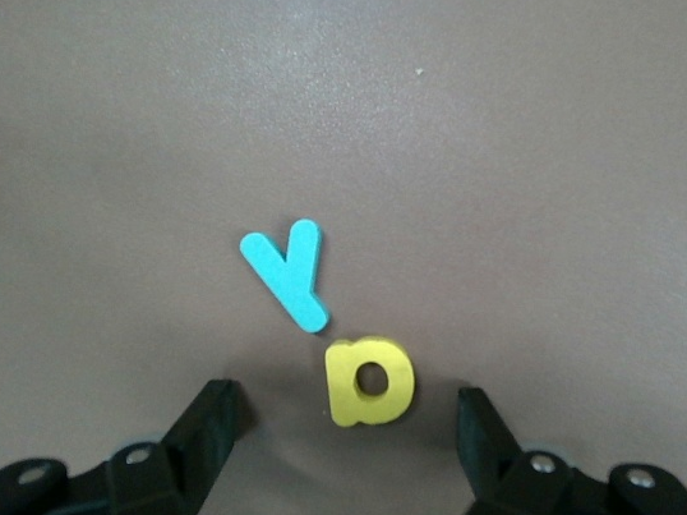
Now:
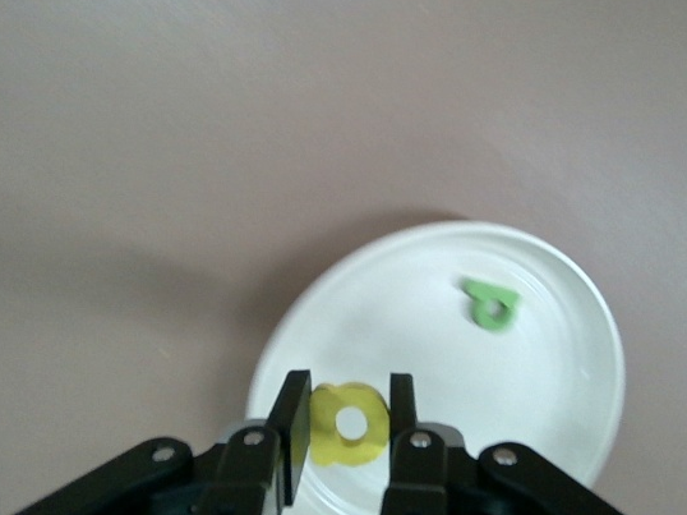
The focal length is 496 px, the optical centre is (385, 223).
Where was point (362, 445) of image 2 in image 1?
moved
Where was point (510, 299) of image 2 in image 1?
out of view
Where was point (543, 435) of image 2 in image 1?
out of view
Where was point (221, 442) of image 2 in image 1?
on the gripper
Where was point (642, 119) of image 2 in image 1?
out of view
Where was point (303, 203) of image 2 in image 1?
out of view
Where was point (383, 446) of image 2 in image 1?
moved
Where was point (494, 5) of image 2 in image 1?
out of view
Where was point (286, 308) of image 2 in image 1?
out of view
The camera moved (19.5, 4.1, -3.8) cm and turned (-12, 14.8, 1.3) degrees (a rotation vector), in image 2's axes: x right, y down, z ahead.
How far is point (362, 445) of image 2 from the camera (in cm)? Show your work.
Match in image 1: it moved, so can't triangulate
Depth ≈ 15.5 cm
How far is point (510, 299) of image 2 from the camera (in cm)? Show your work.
Match in image 1: out of view, so can't triangulate
Depth ≈ 26.5 cm
